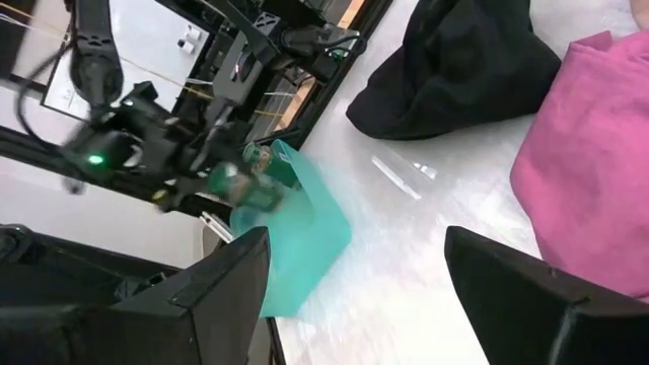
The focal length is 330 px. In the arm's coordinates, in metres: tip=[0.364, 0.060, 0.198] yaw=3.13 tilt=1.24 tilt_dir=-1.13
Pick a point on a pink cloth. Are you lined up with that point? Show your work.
Pink cloth: at (580, 172)
Going straight down, the gripper lands at: (601, 335)
Error right in the image ≈ 0.041 m, after correcting for the viewing angle (in raw pixels, the point is left of the landing spot)
Error up in the image ≈ 0.086 m
Image right, in the arm's axes = (cos(yaw), sin(yaw)) = (cos(3.13), sin(3.13)) = (-1.000, 0.012)
Image up, in the arm's axes = (-sin(yaw), cos(yaw)) = (-0.012, -1.000)
Move = error right · image right + error up · image up = 0.041 · (-1.000, 0.012) + 0.086 · (-0.012, -1.000) = (-0.042, -0.086) m
Target = tip + move = (0.364, 0.060) + (-0.042, -0.086) = (0.322, -0.026) m
Length of the move = √((-0.042)² + (-0.086)²) = 0.096 m
Lined up (within 0.02 m)? 0.096 ≥ 0.02, so no
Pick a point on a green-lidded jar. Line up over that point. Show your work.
Green-lidded jar: at (244, 191)
Going straight down, the gripper lands at: (601, 335)
Error right in the image ≈ -0.300 m
Error up in the image ≈ 0.227 m
Image right, in the arm's axes = (cos(yaw), sin(yaw)) = (cos(3.13), sin(3.13)) = (-1.000, 0.012)
Image up, in the arm's axes = (-sin(yaw), cos(yaw)) = (-0.012, -1.000)
Move = error right · image right + error up · image up = -0.300 · (-1.000, 0.012) + 0.227 · (-0.012, -1.000) = (0.297, -0.231) m
Target = tip + move = (0.364, 0.060) + (0.297, -0.231) = (0.661, -0.171) m
Length of the move = √(0.297² + (-0.231)²) = 0.376 m
Lined up before moving (within 0.02 m)? 0.376 ≥ 0.02, so no
